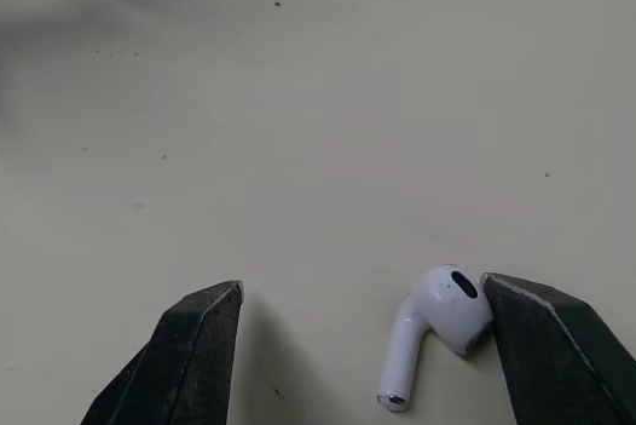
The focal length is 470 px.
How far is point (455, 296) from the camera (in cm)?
10.1
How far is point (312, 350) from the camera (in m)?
0.111
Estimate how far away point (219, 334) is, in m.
0.085
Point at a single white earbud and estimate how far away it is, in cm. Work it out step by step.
Location: (434, 323)
Opposite edges: (381, 403), (474, 276)
Size in pixels = √((474 - 381)² + (403 - 276)²) = 157 px
Physical size ≈ 3.5 cm
Distance from the camera = focal length · physical size / size in pixels = 470 · 3.5 / 157 = 10.5 cm
